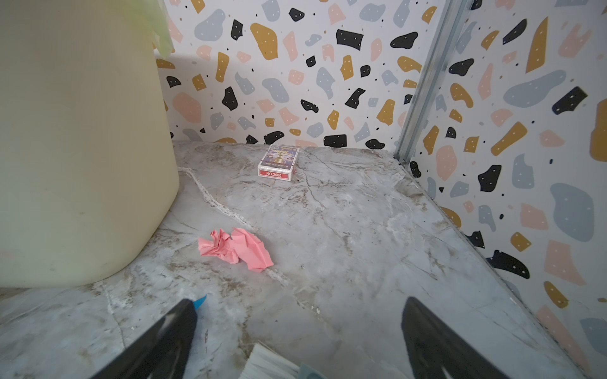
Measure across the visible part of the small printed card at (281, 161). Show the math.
Actual size ~ 5.9 cm
Opposite edges: (262, 159), (295, 164)
Apparent size = sqrt((295 - 262)**2 + (164 - 159)**2) = 33 px
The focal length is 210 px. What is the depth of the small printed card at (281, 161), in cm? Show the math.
Distance = focal length * actual size / apparent size = 210 * 5.9 / 33 = 37.5 cm
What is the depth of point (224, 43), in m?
0.399
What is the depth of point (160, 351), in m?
0.065
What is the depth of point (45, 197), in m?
0.146
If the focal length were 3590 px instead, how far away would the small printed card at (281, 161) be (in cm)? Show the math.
Distance = focal length * actual size / apparent size = 3590 * 5.9 / 33 = 641.8 cm
